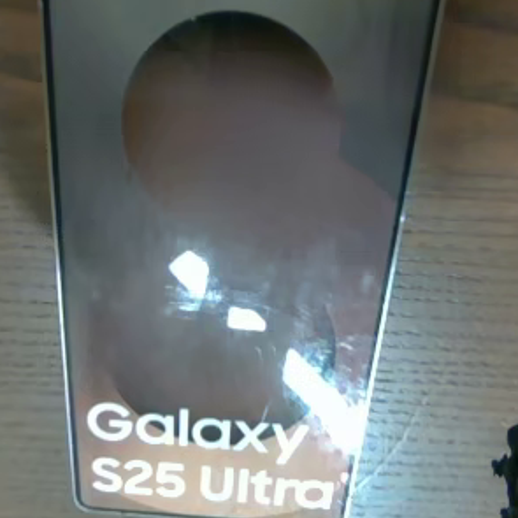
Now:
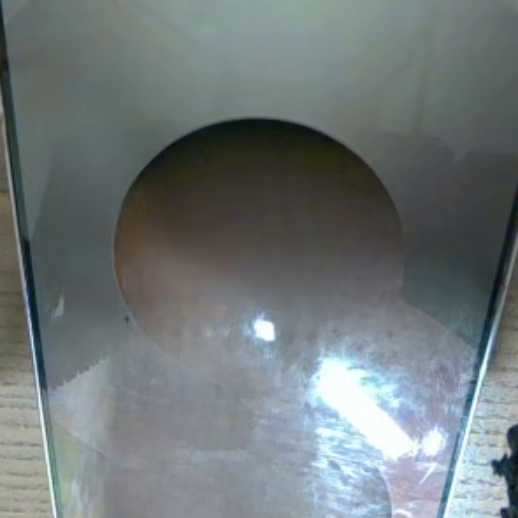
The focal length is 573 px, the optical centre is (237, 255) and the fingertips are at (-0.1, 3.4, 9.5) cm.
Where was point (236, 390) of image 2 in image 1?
[215, 240]
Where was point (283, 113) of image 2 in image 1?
[250, 7]
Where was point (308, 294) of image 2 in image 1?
[270, 155]
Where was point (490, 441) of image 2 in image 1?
[415, 296]
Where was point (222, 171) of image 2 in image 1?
[207, 60]
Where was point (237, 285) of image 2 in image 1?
[217, 148]
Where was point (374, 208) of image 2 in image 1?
[319, 91]
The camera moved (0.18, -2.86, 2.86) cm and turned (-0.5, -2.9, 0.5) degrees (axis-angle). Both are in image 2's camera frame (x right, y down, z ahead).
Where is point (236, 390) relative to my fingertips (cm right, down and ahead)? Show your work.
In image 1: (215, 240)
Lens distortion: small
Without the rotation = (215, 240) rotated by (0.5, 2.9, -0.5) degrees = (244, 235)
Parallax in y = 235 - 390 = -155 px
Pixels from centre = 235 - 255 = -20 px
Depth = (focal length * move down - pixels from centre * move ahead) / parallax = (573 * (-2.86) - (-20) * 2.86) / (-155) = (-1638.78 - (-57.2)) / (-155) = -1581.58 / (-155) = 10.2 cm
Right of the camera = (x - centre x) * depth / focal length = (236 - 237) * 10.2 / 573 = 0.0 cm
Down from the camera = (y - centre y) * depth / focal length = (390 - 255) * 10.2 / 573 = 2.4 cm
Offset = (right, down, depth) - fingertips = (0.0, 2.4, 10.2) - (-0.1, 3.4, 9.5) = (0.1, -1.0, 0.7) cm
Between the fingers? maybe
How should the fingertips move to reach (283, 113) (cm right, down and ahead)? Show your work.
In image 1: (250, 7)
Lens distortion: small
Without the rotation = (250, 7) rotated by (0.5, 2.9, -0.5) degrees = (277, 0)
Parallax in y = 0 - 113 = -113 px
Pixels from centre = 0 - 255 = -255 px
Depth = (focal length * move down - pixels from centre * move ahead) / parallax = (573 * (-2.86) - (-255) * 2.86) / (-113) = (-1638.78 - (-729.3)) / (-113) = -909.48 / (-113) = 8.0 cm
Right of the camera = (x - centre x) * depth / focal length = (283 - 237) * 8.0 / 573 = 0.6 cm
Down from the camera = (y - centre y) * depth / focal length = (113 - 255) * 8.0 / 573 = -2.0 cm
Offset = (right, down, depth) - fingertips = (0.6, -2.0, 8.0) - (-0.1, 3.4, 9.5) = (0.7, -5.4, -1.5) cm
Between the fingers? no
